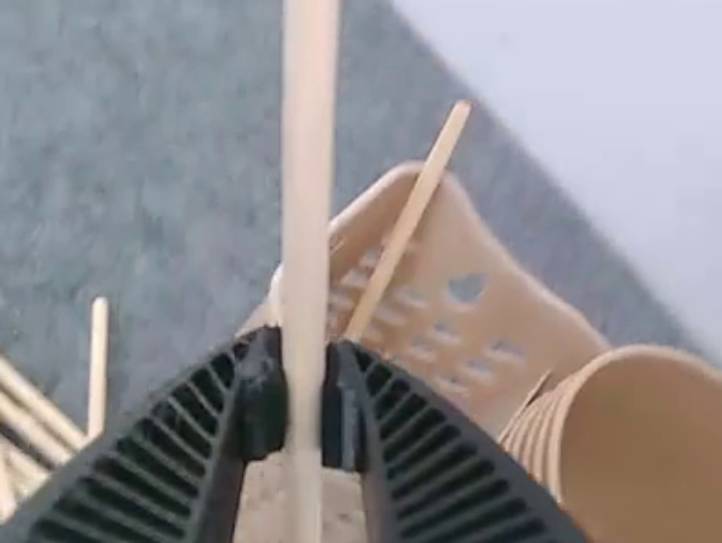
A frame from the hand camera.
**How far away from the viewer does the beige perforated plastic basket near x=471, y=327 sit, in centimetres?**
approximately 26.2cm

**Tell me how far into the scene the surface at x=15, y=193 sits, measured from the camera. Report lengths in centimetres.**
approximately 34.4cm

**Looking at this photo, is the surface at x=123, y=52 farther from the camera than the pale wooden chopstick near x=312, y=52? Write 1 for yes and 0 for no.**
1

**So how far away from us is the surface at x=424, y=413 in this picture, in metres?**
approximately 0.110m

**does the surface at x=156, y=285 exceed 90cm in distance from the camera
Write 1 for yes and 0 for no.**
0

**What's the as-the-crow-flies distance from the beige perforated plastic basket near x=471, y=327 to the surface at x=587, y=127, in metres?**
approximately 0.251m

